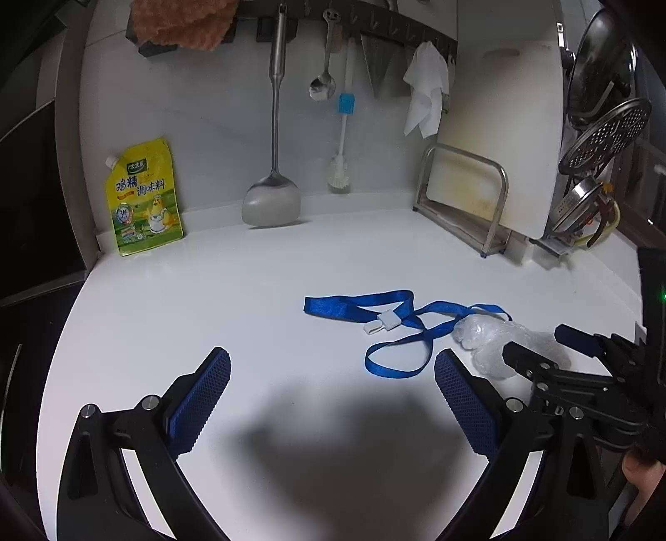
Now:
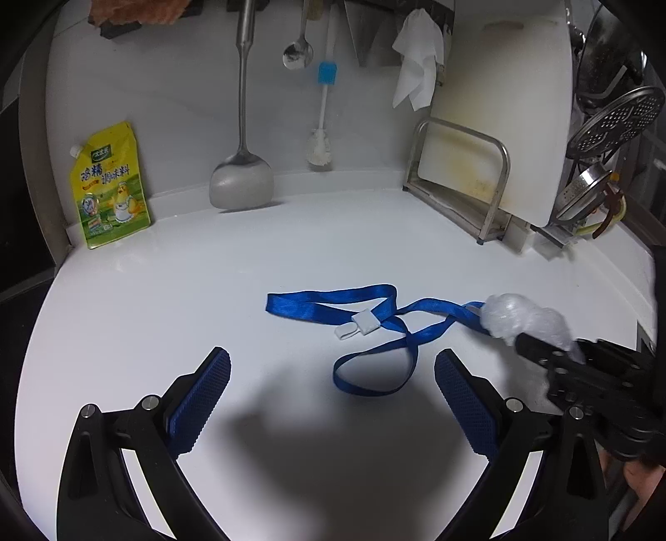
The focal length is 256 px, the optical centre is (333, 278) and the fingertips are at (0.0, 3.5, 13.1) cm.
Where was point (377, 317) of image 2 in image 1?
[398, 315]
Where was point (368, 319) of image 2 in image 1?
[391, 318]
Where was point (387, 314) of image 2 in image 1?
[406, 314]
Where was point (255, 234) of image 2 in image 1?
[285, 248]
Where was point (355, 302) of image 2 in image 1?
[379, 305]
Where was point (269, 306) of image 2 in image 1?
[306, 307]
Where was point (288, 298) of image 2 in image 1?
[323, 301]
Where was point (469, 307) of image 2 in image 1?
[474, 309]
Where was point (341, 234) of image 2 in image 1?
[361, 249]
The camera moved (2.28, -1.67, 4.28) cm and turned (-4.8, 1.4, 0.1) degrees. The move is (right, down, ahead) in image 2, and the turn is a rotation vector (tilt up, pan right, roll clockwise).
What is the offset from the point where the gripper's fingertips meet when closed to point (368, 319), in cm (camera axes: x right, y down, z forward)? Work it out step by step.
Match in image 1: (391, 318)
Lens distortion: small
Corrected for the turn = (391, 318) rotated by (4.8, -1.4, -0.1) degrees = (384, 296)
Shift in y = 296 - 319 = -23 px
Pixels from centre = 296 - 278 = 18 px
Depth = (focal length · move down - pixels from centre · move ahead) / shift = (256 · (-1.67) - 18 · 4.28) / (-23) = (-427.52 - 77.04) / (-23) = -504.56 / (-23) = 21.9 cm
Right of the camera = (x - centre x) · depth / focal length = (368 - 333) · 21.9 / 256 = 3.0 cm
Down from the camera = (y - centre y) · depth / focal length = (319 - 278) · 21.9 / 256 = 3.5 cm
From the fingertips = (right, down, depth) - fingertips = (3.0, 3.5, 21.9) - (0.0, 3.5, 13.1) = (3.0, 0.0, 8.8) cm
If I closed now, would that point be between the fingertips? no
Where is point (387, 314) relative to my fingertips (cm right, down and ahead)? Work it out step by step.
Match in image 1: (406, 314)
Lens distortion: small
Corrected for the turn = (406, 314) rotated by (4.8, -1.4, -0.1) degrees = (399, 292)
Shift in y = 292 - 314 = -22 px
Pixels from centre = 292 - 278 = 14 px
Depth = (focal length · move down - pixels from centre · move ahead) / shift = (256 · (-1.67) - 14 · 4.28) / (-22) = (-427.52 - 59.92) / (-22) = -487.44 / (-22) = 22.2 cm
Right of the camera = (x - centre x) · depth / focal length = (387 - 333) · 22.2 / 256 = 4.7 cm
Down from the camera = (y - centre y) · depth / focal length = (314 - 278) · 22.2 / 256 = 3.1 cm
From the fingertips = (right, down, depth) - fingertips = (4.7, 3.1, 22.2) - (0.0, 3.5, 13.1) = (4.7, -0.4, 9.1) cm
If I closed now, would that point be between the fingertips? no
